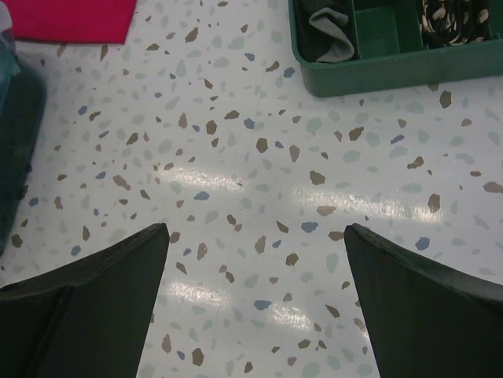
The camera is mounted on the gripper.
What's the distance from my viewpoint to the green compartmented tray at (391, 58) (metres)? Return JSON.
Answer: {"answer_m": 0.284}
Side offset from my fingertips to the green compartmented tray at (391, 58) (metres)? Return JSON. Count right as positive.
Answer: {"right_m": 0.125}
